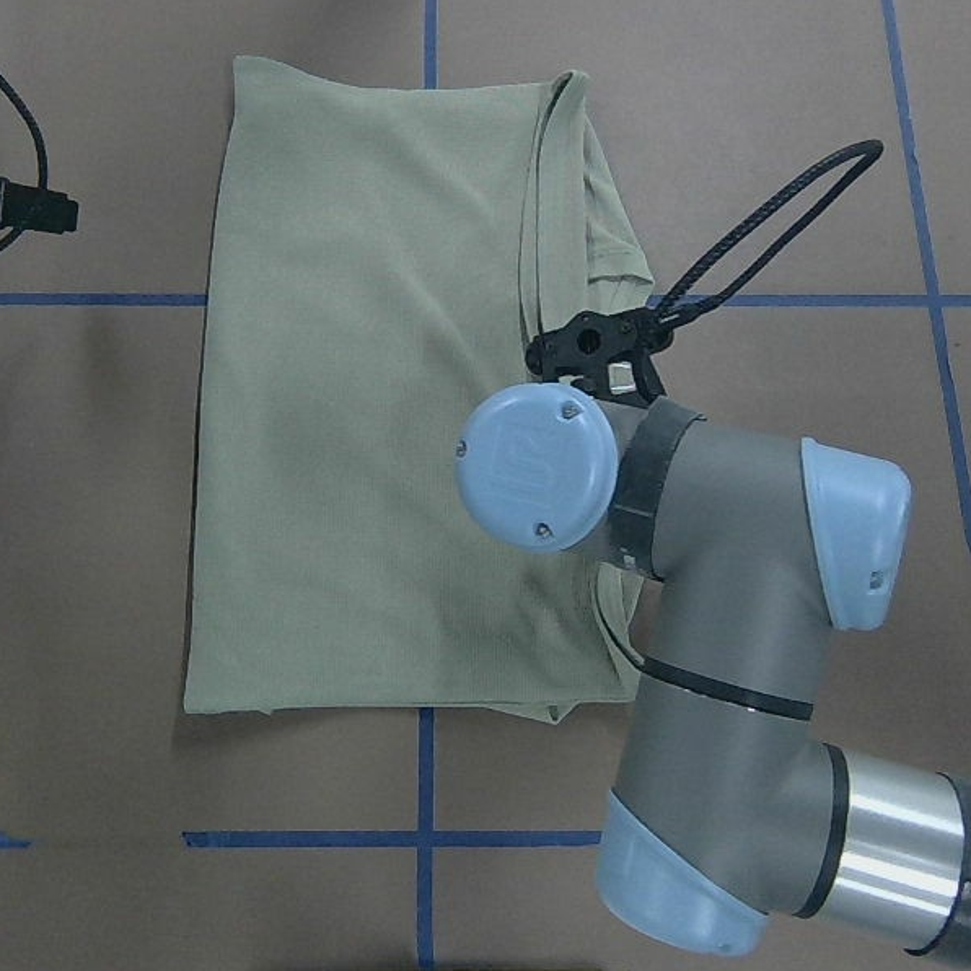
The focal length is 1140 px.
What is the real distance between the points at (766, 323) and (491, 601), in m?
0.314
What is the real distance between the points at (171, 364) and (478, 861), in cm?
43.1
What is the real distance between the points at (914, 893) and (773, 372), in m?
0.484
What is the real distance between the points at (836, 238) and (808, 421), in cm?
16.6
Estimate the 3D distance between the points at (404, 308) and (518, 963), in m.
0.466
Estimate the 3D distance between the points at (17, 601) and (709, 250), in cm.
59.4
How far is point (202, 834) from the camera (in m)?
0.757
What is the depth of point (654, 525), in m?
0.503
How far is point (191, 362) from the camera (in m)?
0.882
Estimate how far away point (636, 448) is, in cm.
50.8
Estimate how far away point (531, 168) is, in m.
0.936
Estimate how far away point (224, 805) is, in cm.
76.4
